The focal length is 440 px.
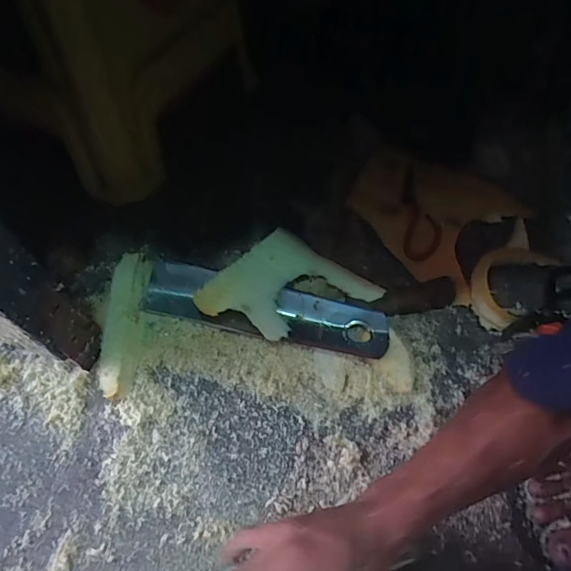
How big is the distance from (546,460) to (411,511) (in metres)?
0.121

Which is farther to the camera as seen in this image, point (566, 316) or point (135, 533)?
point (566, 316)

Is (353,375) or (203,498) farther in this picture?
(353,375)

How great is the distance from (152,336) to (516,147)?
66.1 cm

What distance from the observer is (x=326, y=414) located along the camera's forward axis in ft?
1.663

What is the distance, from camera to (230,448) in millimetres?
483

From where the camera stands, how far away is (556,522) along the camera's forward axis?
1.491 ft

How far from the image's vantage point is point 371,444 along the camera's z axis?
494 mm

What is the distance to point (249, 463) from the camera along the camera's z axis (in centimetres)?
47.7

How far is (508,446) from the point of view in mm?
346

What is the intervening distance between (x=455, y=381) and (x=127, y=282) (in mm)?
428

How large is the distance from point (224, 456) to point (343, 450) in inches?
5.19

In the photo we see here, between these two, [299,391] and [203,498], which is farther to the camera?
[299,391]

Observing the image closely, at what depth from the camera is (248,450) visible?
0.484 m

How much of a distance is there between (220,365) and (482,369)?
32.5cm

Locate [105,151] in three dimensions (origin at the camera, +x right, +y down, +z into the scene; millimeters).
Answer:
(-236, -176, 573)

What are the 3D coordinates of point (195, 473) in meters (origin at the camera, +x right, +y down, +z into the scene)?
(-0.097, 0.202, 0.467)

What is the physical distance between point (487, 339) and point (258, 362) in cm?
29.8

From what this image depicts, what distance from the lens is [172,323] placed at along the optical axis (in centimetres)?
54.1

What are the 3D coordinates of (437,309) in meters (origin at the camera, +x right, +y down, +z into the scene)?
(0.203, 0.032, 0.581)

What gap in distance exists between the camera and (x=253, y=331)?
53.5 centimetres
